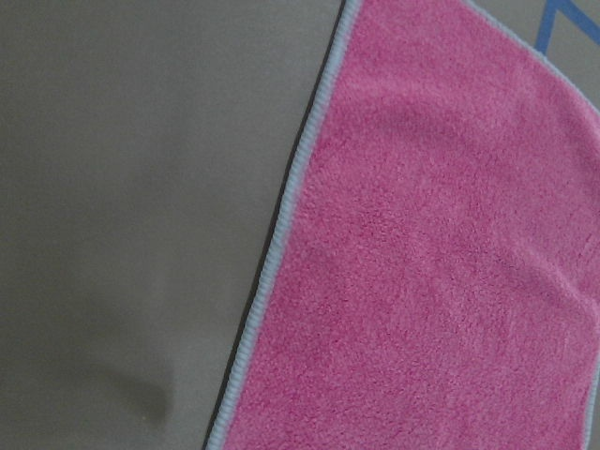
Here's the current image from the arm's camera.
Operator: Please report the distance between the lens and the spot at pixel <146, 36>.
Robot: Roughly 149 millimeters from the viewpoint.
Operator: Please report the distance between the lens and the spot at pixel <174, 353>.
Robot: Roughly 160 millimeters from the viewpoint.
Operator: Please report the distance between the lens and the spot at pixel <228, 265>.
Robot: Roughly 166 millimeters from the viewpoint.
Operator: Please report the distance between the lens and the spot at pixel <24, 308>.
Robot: Roughly 138 millimeters from the viewpoint.
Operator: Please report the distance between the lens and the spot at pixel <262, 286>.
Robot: Roughly 173 millimeters from the viewpoint.
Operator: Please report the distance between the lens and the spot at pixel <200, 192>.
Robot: Roughly 160 millimeters from the viewpoint.
